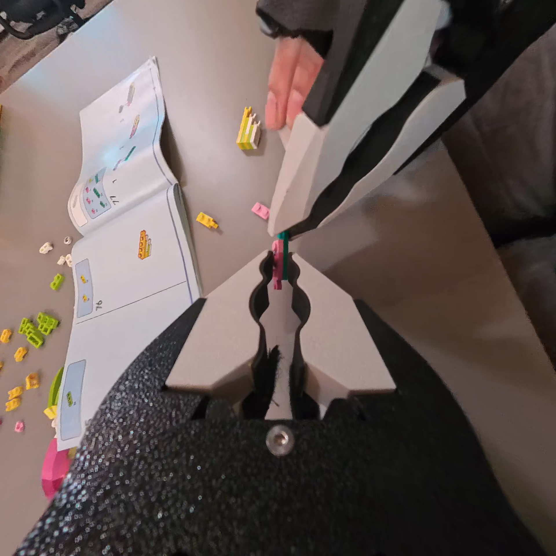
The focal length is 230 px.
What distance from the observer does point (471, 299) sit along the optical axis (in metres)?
0.125

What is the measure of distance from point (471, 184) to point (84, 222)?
40.7cm

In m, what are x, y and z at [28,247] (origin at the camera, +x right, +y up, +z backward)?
(-0.307, 0.038, -0.287)

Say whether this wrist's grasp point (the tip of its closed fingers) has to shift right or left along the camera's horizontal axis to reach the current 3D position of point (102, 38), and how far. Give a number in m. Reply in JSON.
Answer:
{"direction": "left", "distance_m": 0.247}

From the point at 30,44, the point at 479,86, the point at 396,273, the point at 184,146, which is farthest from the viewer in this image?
the point at 30,44

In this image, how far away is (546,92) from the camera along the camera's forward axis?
203 millimetres

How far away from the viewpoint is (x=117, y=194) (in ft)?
0.746

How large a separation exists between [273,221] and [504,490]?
167 millimetres

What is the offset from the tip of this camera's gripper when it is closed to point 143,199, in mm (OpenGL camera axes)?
(-130, 61, -73)

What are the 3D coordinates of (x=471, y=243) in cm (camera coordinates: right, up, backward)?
(10.8, 1.9, -13.0)

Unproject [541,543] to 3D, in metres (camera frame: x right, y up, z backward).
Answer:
(0.112, -0.112, -0.099)

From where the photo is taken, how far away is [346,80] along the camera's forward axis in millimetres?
72

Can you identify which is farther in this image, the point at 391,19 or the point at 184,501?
the point at 391,19

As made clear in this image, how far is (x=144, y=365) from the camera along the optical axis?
0.226 ft

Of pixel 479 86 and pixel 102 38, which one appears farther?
pixel 102 38

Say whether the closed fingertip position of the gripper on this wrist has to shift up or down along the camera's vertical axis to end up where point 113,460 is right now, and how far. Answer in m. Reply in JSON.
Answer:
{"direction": "down", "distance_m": 0.054}

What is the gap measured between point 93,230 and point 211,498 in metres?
0.282

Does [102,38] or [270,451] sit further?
[102,38]

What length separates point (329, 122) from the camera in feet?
0.268

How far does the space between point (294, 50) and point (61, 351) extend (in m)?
0.304

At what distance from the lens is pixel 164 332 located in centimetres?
8.0

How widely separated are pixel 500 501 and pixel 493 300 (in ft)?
0.355

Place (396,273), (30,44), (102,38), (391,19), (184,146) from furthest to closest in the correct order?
(30,44), (102,38), (184,146), (396,273), (391,19)

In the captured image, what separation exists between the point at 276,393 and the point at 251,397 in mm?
18

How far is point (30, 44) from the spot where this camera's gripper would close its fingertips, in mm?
3859

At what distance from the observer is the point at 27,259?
0.282 meters

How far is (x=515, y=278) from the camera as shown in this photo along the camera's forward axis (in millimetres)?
238
